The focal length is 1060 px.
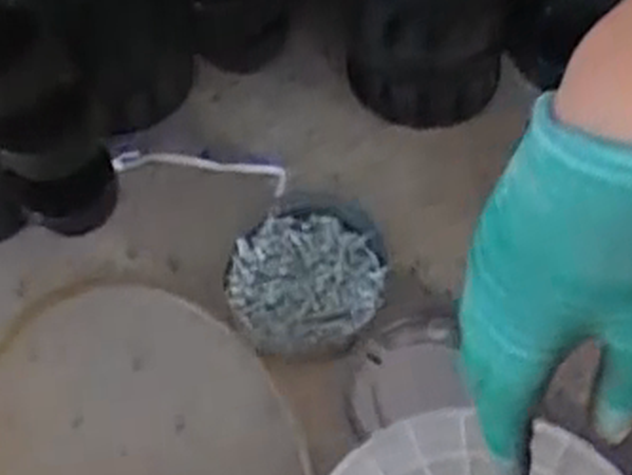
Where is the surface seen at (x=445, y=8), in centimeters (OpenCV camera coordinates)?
(9.5, -16.8, 78.5)

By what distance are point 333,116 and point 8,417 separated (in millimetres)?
379

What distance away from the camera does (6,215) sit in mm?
889

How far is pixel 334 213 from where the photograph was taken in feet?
2.879

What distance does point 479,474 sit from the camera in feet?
1.847

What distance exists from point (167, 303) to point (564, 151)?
50.4 centimetres

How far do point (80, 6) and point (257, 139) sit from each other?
11.18 inches

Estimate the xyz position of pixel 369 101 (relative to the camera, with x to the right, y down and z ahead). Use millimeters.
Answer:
(47, -120, 939)

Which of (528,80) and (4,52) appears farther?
(528,80)

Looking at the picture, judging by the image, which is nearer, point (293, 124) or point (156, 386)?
point (156, 386)

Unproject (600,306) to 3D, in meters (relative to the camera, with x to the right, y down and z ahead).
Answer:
(0.109, 0.027, 0.407)

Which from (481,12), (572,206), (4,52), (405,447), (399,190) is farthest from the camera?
(399,190)

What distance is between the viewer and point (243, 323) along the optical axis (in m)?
0.826

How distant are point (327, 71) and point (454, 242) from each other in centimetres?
20.2

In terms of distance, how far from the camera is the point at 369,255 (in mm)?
863

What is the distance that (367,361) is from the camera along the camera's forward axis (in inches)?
32.37

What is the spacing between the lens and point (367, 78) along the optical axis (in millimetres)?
903

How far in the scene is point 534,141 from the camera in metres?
0.422

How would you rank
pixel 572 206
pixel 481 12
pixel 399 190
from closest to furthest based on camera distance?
pixel 572 206
pixel 481 12
pixel 399 190

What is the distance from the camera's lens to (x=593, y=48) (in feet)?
1.350

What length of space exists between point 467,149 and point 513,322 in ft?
1.650

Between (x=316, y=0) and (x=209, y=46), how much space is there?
10.2 cm

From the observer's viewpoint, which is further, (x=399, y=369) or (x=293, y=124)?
(x=293, y=124)
